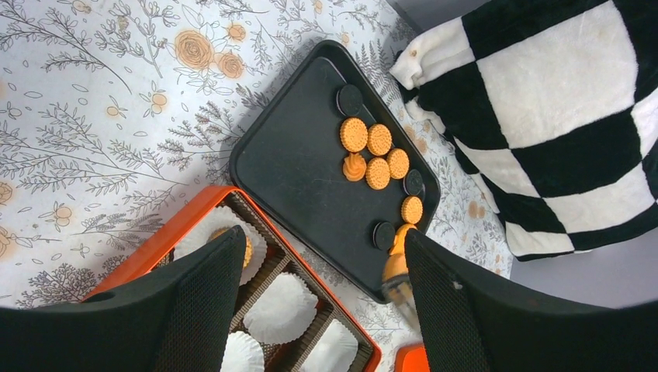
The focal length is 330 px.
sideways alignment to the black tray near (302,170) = Left by 4 cm.
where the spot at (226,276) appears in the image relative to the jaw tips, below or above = Below.
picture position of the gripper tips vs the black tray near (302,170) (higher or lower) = Lower.
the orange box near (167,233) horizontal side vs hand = Left.
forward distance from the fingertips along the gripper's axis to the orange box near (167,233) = 8 cm.
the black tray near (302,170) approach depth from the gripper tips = 22 cm.
